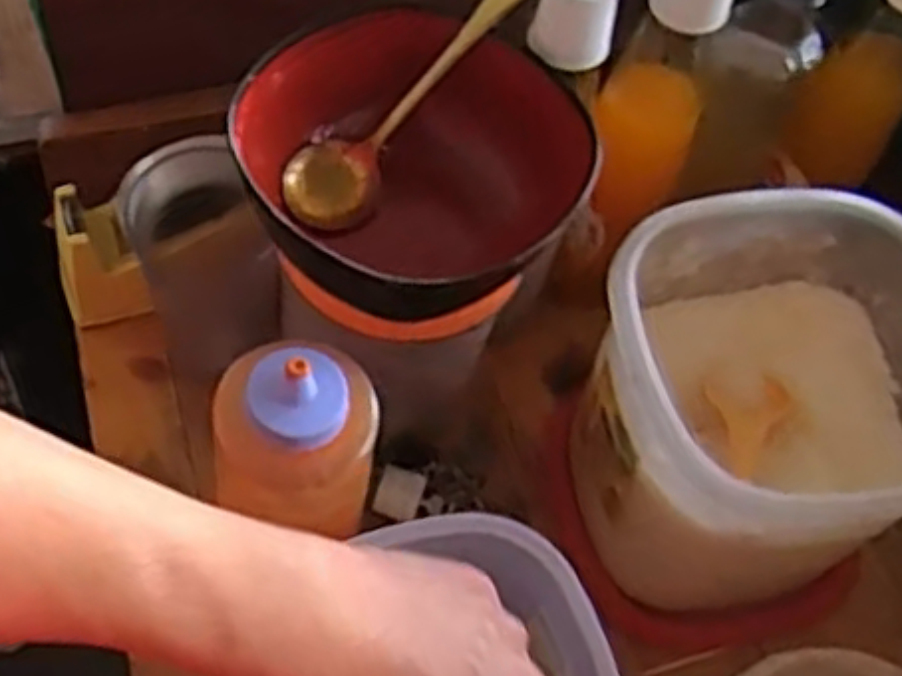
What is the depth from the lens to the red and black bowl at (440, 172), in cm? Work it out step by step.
Opposite edges: (228, 145), (599, 145)
True span across the view ≈ 17.3 cm
Span in the image = 599 - 228 = 371 px
Focal length ≈ 1170 px
Depth = focal length * true span / span in the image = 1170 * 17.3 / 371 = 54.6 cm
